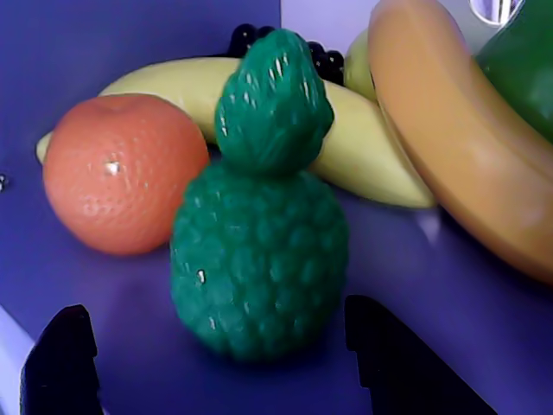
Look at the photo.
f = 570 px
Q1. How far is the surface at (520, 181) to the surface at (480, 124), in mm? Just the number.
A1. 20

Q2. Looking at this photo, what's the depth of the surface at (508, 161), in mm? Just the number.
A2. 156

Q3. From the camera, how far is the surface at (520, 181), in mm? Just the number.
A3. 155

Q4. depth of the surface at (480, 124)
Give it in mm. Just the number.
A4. 161

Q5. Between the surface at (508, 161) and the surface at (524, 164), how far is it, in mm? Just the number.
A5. 5

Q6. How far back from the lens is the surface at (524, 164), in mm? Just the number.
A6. 154

